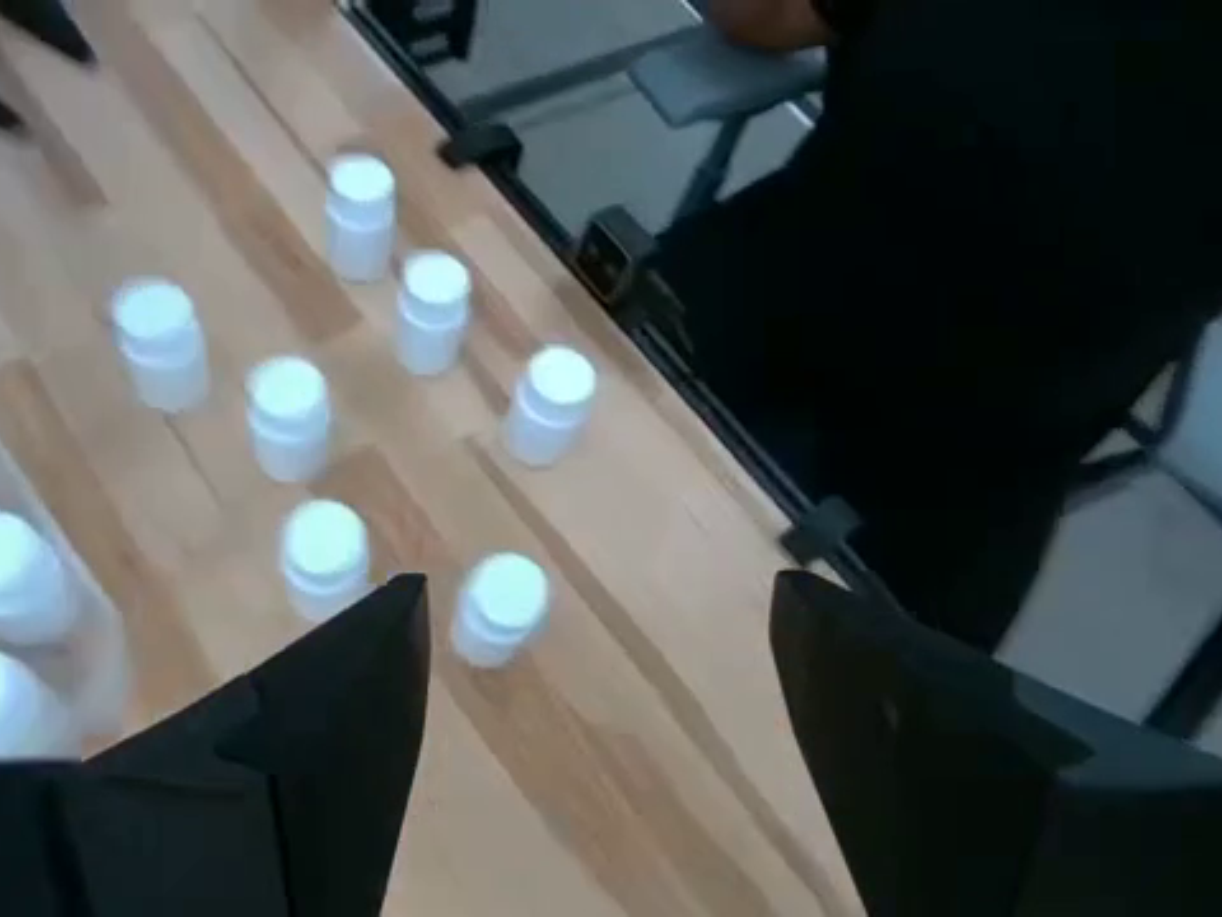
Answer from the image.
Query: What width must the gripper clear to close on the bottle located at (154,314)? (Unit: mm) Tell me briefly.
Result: Somewhere near 39 mm.
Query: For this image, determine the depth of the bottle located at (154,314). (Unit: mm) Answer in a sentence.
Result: That's 403 mm.
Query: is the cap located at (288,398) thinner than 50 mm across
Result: yes
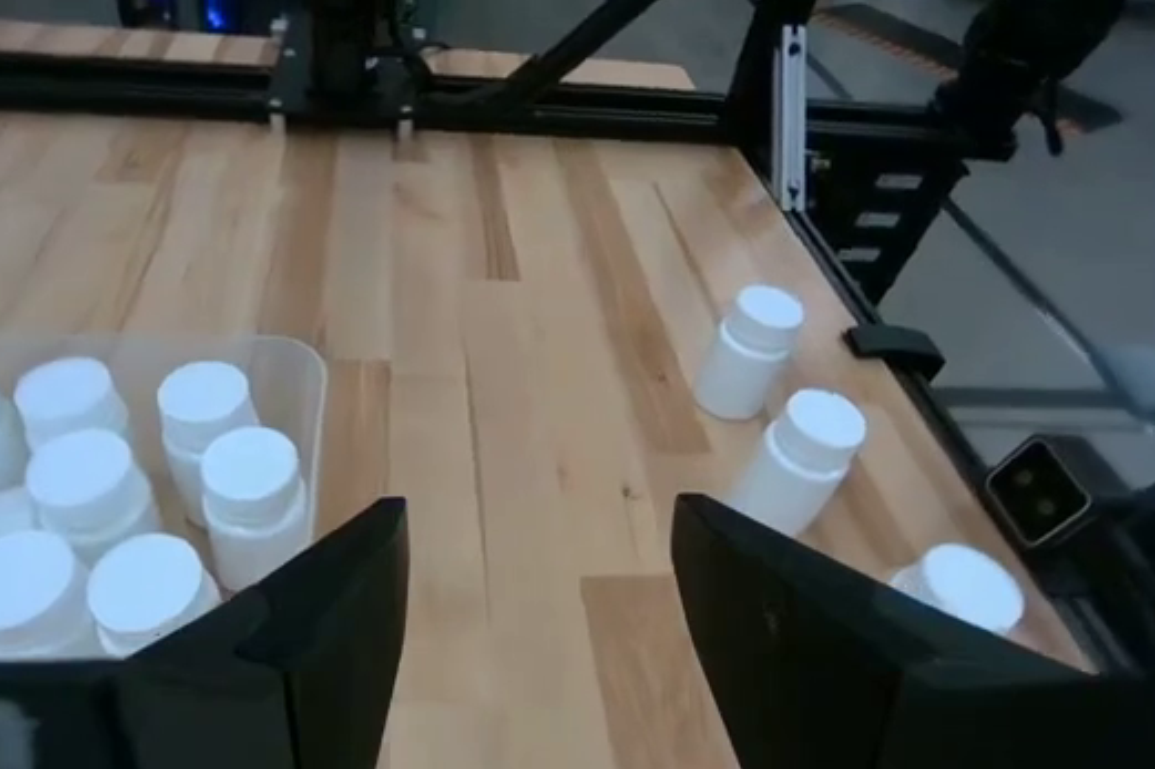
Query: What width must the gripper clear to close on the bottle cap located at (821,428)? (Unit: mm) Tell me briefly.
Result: Somewhere near 34 mm.
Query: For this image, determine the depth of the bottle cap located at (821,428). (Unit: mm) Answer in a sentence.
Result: That's 316 mm.
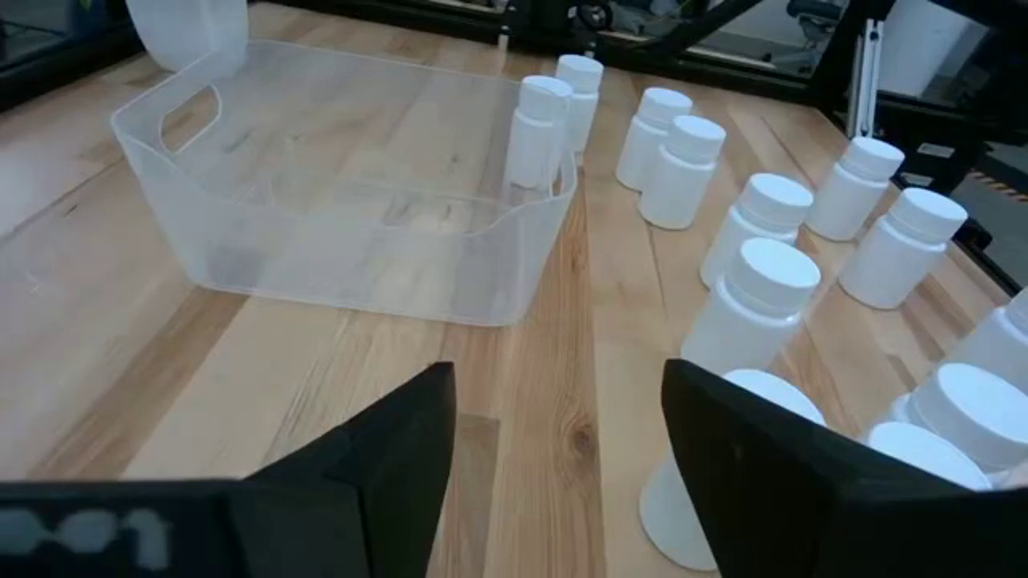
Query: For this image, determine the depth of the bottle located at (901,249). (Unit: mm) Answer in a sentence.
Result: That's 312 mm.
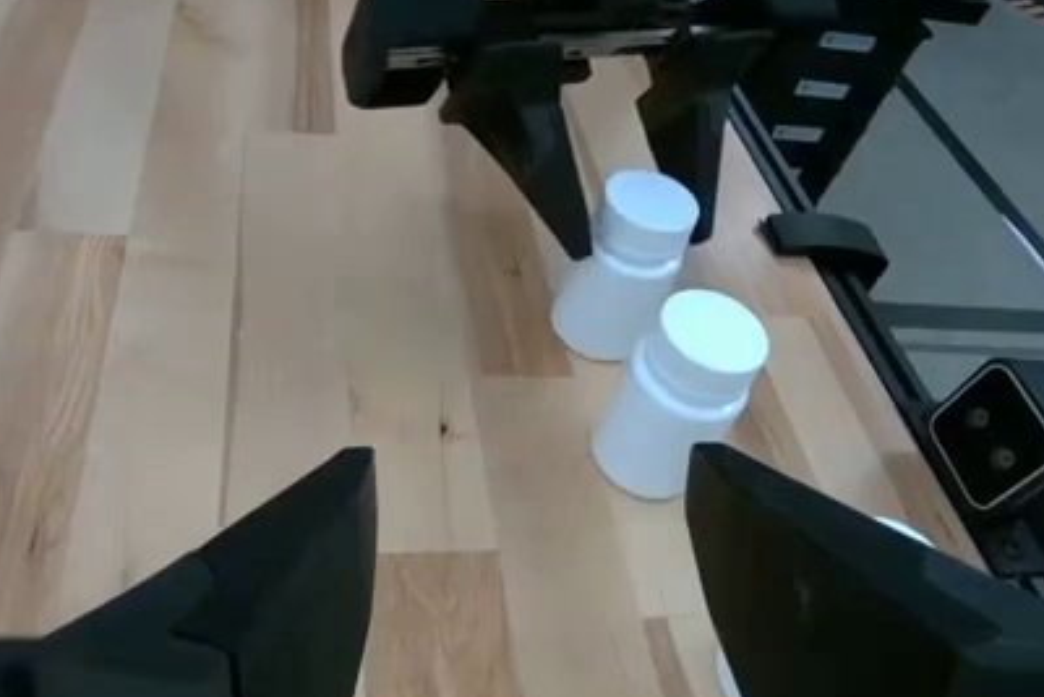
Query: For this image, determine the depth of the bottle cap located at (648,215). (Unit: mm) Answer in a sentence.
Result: That's 302 mm.
